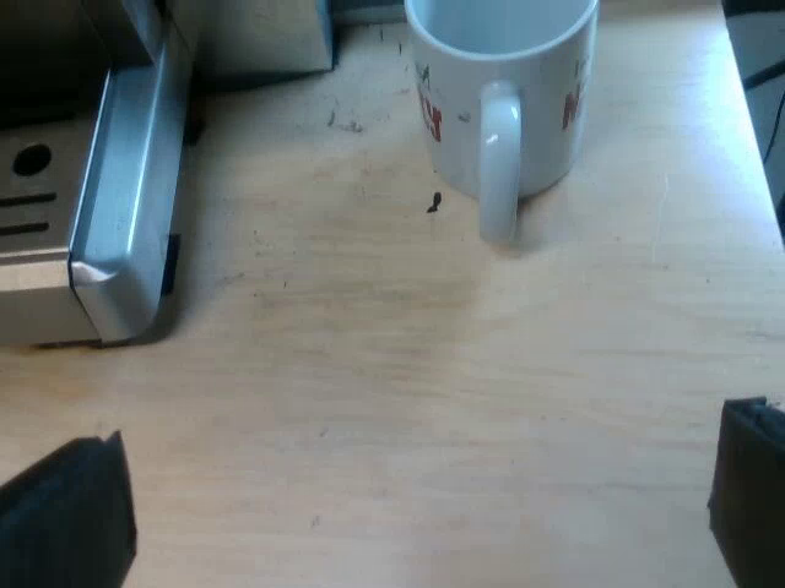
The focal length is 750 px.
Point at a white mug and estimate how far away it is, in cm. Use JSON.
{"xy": [503, 66], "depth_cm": 31.1}
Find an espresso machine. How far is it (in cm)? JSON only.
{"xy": [96, 70], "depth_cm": 38.4}
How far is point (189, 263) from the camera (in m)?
0.39
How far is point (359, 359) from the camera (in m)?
0.36
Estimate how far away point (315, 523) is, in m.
0.32
